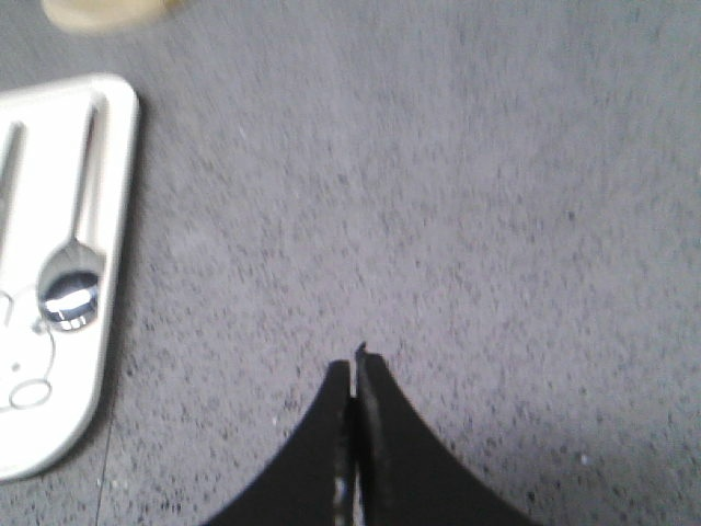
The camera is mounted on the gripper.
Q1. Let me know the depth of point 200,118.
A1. 0.366 meters

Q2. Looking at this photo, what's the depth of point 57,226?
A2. 0.324 meters

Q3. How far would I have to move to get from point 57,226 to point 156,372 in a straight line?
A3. 0.126 meters

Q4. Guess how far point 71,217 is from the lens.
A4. 0.323 meters

